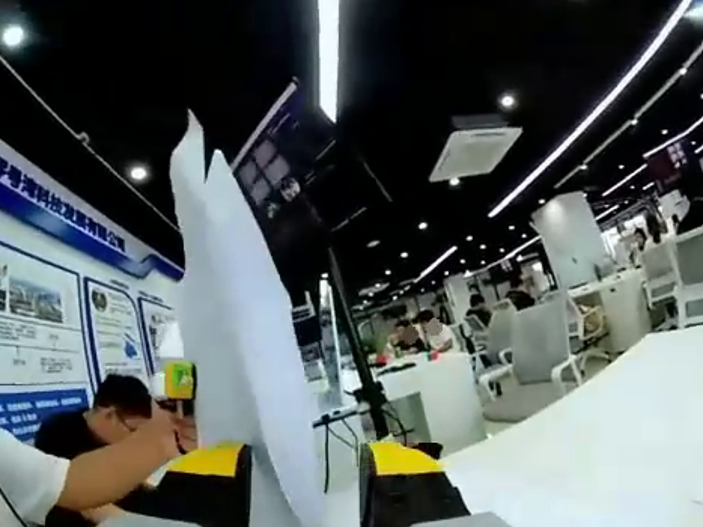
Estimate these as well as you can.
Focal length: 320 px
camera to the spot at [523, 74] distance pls 2.475 m
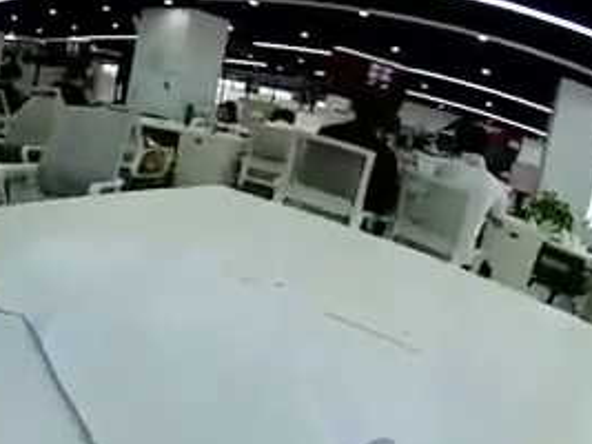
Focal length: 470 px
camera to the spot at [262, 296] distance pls 0.602 m
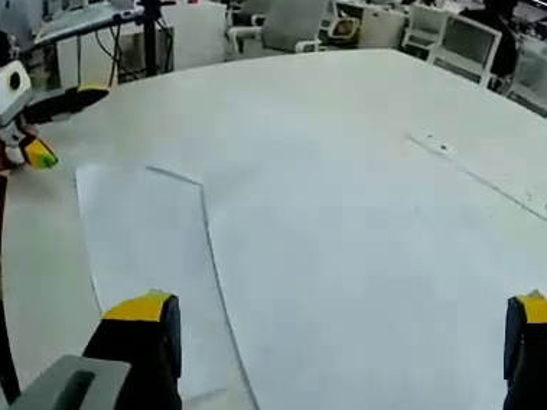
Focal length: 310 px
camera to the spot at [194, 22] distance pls 1.736 m
